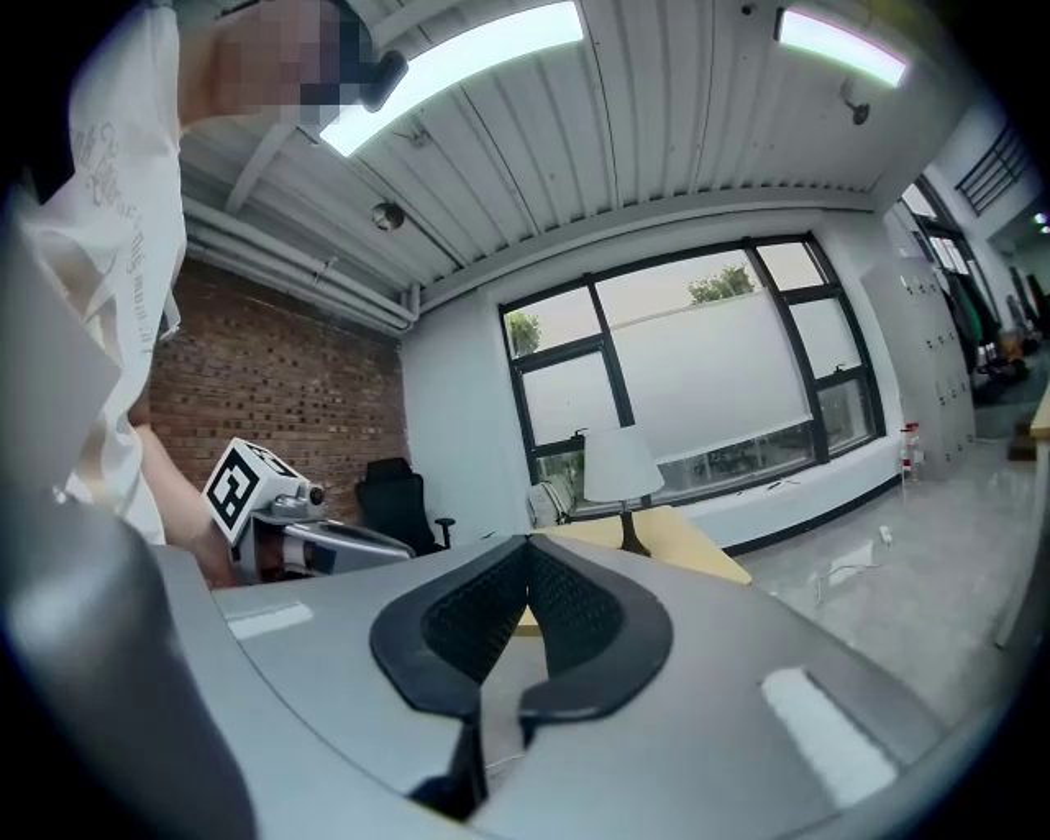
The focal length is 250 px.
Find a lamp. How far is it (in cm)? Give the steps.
Pixel: (622, 468)
Endpoints: (584, 490), (658, 490)
Span in pixels = 658 - 584 = 74 px
Real span ≈ 18.0 cm
Distance from the camera = focal length × real span / span in pixels = 250 × 18.0 / 74 = 60.8 cm
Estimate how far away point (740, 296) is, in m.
1.72
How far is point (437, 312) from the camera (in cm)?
234.7
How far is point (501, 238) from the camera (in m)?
1.91
